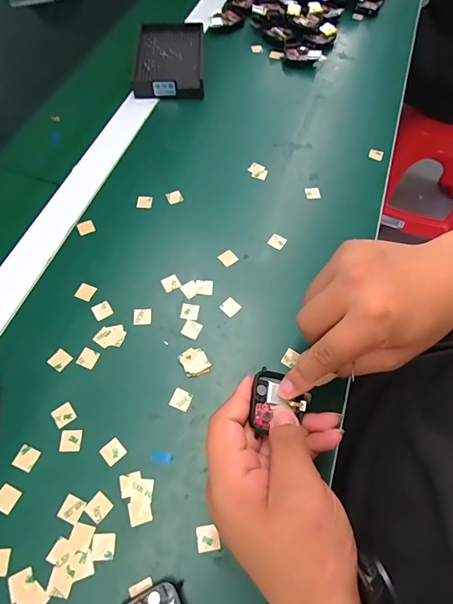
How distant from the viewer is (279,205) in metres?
0.410

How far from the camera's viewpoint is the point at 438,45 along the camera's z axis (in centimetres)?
78.0

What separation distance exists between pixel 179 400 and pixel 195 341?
0.053 meters

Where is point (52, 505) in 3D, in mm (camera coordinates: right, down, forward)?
(-124, 145, 269)

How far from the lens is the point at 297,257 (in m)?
0.373

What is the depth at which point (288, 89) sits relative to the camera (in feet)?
1.681

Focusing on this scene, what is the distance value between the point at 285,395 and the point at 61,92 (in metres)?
0.470

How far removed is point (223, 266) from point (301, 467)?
20.5cm

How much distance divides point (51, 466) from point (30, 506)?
28 mm

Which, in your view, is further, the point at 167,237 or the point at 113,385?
the point at 167,237

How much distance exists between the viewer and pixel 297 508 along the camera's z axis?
0.195 metres

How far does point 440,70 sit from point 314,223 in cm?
69.3

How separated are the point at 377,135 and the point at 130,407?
417mm

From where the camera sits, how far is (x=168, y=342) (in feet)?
1.081

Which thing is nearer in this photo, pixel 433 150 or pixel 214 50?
pixel 214 50

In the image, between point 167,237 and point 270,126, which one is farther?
point 270,126

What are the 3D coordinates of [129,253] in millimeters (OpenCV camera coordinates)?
(-96, -48, 373)

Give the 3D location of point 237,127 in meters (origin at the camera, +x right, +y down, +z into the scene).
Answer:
(0.013, -0.214, 0.461)

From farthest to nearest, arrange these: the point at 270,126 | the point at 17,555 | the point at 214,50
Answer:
the point at 214,50 > the point at 270,126 > the point at 17,555

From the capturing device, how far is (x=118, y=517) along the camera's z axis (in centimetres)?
26.7

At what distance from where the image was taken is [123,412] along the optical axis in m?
0.303

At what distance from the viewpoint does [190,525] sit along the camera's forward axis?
26.5 cm

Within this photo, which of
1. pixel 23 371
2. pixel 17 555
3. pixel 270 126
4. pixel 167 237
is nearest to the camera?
pixel 17 555
